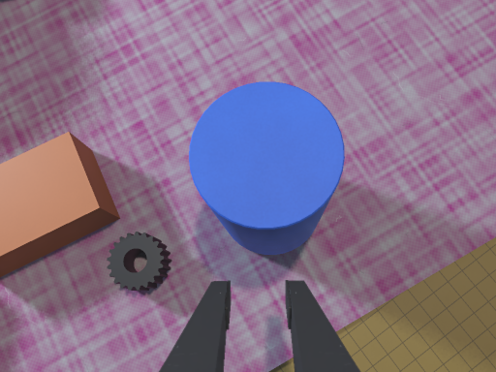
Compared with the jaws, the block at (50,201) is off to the left.
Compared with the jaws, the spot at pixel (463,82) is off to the right.
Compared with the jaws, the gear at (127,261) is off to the left.
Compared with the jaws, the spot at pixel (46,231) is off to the left.
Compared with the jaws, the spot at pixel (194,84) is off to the left.
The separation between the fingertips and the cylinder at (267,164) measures 4.3 centimeters.
